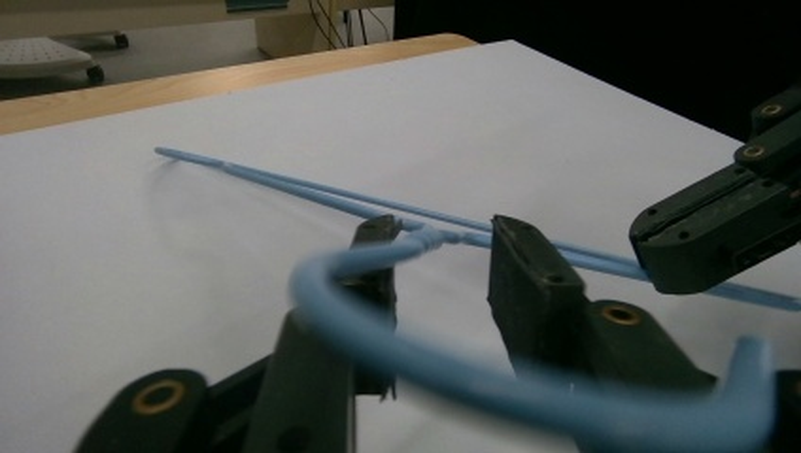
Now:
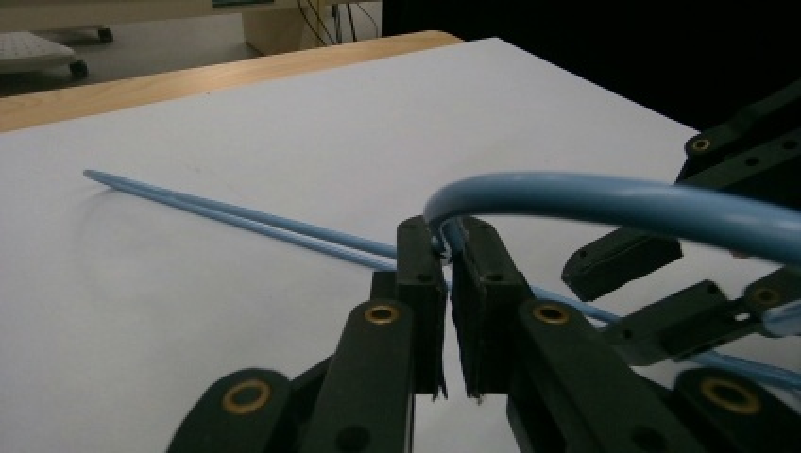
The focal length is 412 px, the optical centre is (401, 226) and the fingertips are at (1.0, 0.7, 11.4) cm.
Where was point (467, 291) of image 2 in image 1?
[524, 291]
